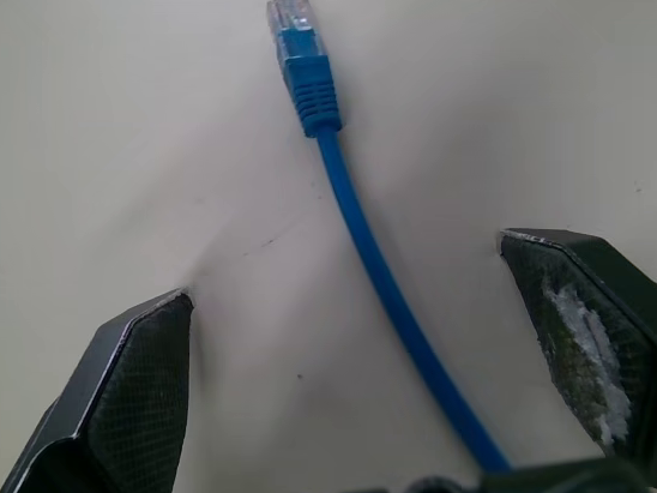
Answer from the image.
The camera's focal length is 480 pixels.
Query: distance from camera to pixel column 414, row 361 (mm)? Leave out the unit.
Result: 96
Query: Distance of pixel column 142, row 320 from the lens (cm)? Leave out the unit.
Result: 7.7
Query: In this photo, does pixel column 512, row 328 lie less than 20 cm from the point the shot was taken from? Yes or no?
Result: Yes.
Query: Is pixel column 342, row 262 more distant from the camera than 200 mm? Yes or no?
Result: No.
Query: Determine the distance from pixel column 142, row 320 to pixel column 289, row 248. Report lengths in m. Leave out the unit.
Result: 0.041
